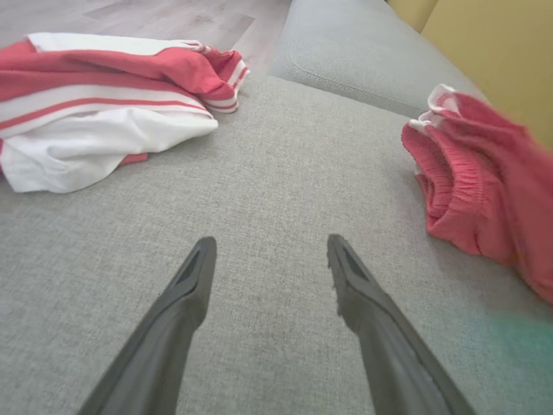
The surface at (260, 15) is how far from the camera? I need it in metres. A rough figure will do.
2.17 m

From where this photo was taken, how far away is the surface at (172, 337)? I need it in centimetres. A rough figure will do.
7 cm

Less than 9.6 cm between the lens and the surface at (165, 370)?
Yes

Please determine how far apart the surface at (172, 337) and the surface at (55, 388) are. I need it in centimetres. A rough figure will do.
9 cm

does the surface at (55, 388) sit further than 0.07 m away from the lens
Yes

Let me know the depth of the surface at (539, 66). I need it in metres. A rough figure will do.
0.66 m

